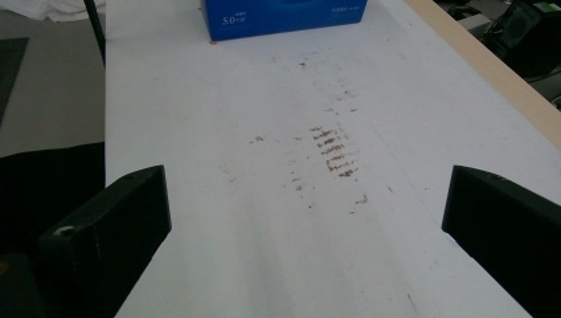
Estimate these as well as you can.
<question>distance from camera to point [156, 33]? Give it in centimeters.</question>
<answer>Roughly 42.3 cm.</answer>
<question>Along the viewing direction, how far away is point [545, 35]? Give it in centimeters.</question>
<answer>Roughly 106.5 cm.</answer>
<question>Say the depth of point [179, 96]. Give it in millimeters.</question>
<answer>Roughly 355 mm.</answer>
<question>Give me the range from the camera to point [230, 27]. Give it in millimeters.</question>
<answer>Roughly 406 mm.</answer>
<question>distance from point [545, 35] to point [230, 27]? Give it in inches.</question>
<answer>Roughly 50.3 in.</answer>
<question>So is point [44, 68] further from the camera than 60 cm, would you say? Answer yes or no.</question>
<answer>Yes.</answer>
